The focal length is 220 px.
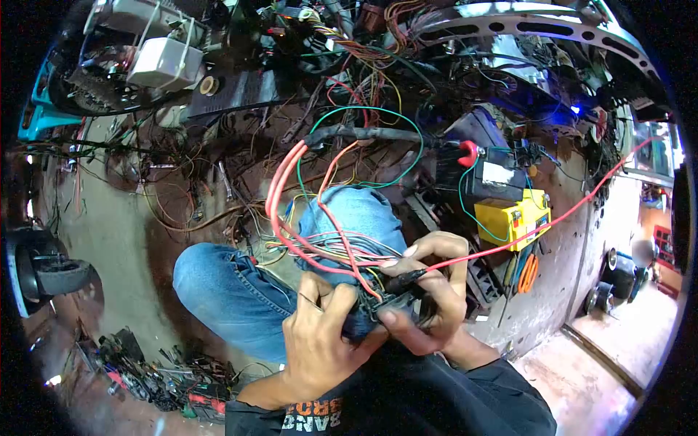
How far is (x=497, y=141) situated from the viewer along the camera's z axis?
0.352 m

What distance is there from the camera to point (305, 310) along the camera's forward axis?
0.197 m

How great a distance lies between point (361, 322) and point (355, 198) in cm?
12.9

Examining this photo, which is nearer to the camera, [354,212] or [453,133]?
[354,212]

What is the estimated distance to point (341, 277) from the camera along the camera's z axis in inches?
8.43

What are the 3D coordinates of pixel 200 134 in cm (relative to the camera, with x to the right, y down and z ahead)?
(-44.9, -25.6, 52.8)

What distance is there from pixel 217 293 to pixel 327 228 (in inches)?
7.05

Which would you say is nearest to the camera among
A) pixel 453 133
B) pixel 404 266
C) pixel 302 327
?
pixel 404 266

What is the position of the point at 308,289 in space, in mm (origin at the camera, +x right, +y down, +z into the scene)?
(-39, 67, 203)

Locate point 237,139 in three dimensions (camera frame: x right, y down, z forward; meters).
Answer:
(-0.320, -0.227, 0.552)

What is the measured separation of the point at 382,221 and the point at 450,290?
0.317 ft

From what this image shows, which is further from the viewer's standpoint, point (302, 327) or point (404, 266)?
point (302, 327)

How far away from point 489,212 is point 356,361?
0.304m

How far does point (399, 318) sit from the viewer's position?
0.177 meters

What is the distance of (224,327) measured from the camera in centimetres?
25.9

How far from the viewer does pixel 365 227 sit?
21.3 cm

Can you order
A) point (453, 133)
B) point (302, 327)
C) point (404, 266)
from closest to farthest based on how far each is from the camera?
point (404, 266)
point (302, 327)
point (453, 133)

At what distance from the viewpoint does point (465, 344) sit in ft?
0.830

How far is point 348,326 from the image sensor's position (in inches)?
8.40

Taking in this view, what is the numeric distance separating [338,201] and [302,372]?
0.608 ft

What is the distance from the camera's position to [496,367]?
0.261 meters

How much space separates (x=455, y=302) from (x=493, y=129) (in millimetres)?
371
